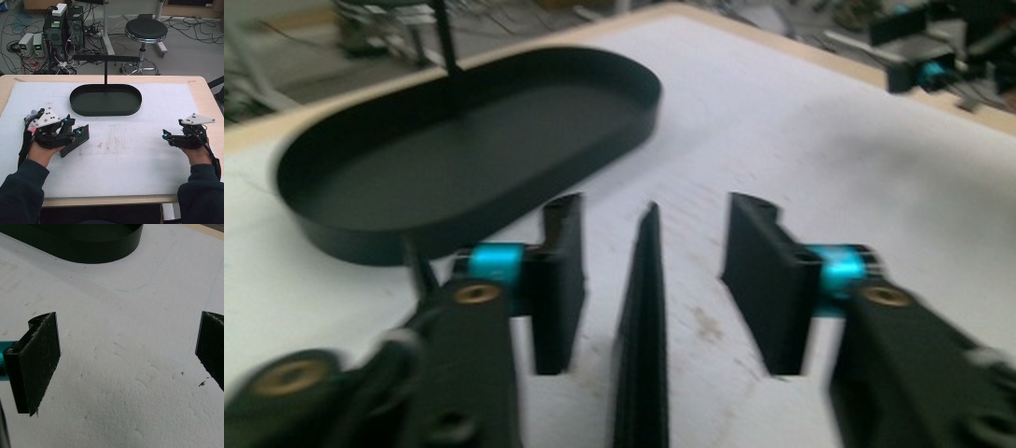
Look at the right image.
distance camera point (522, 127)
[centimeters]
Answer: 34.1 cm
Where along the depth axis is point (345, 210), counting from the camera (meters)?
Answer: 0.259 m
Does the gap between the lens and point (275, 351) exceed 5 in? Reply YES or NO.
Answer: YES
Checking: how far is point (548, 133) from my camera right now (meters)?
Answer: 0.338 m
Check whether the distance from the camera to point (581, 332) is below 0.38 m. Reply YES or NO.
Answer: YES
